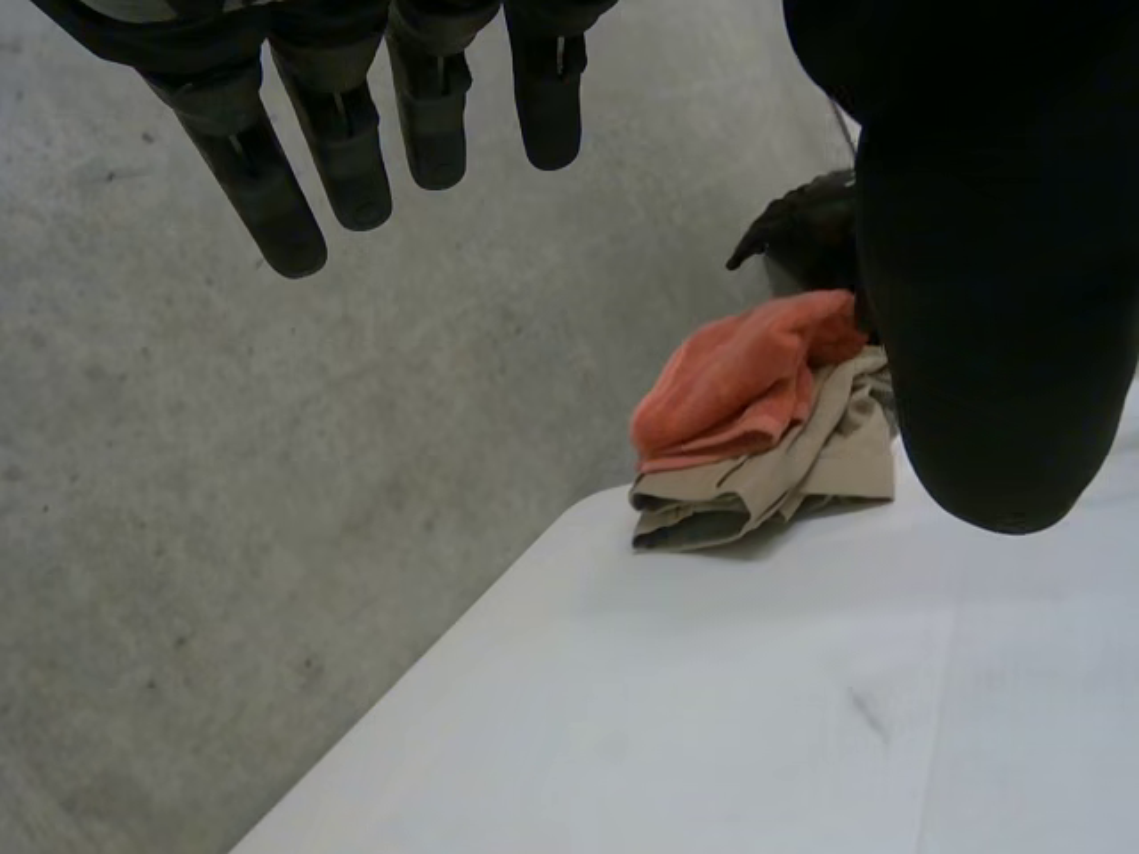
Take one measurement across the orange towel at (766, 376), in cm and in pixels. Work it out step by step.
Real size ≈ 22.3 cm
Edge pixels: (633, 426), (865, 339)
Size in pixels = √((865 - 633)² + (426 - 339)²) = 248 px
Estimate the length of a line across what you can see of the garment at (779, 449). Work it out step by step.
Real size ≈ 23.0 cm
Edge pixels: (632, 489), (886, 421)
Size in pixels = √((886 - 632)² + (489 - 421)²) = 263 px
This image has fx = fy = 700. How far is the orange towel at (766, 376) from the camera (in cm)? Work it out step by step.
Depth = focal length × real size / size in pixels = 700 × 22.3 / 248 = 62.9 cm
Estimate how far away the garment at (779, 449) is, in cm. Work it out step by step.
Depth = focal length × real size / size in pixels = 700 × 23.0 / 263 = 61.2 cm
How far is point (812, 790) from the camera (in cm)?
34.0
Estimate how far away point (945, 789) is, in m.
0.307
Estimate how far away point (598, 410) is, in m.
1.090
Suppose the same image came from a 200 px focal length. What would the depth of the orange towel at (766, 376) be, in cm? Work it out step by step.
Depth = focal length × real size / size in pixels = 200 × 22.3 / 248 = 18.0 cm
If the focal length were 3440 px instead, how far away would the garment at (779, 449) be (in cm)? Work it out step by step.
Depth = focal length × real size / size in pixels = 3440 × 23.0 / 263 = 300.8 cm
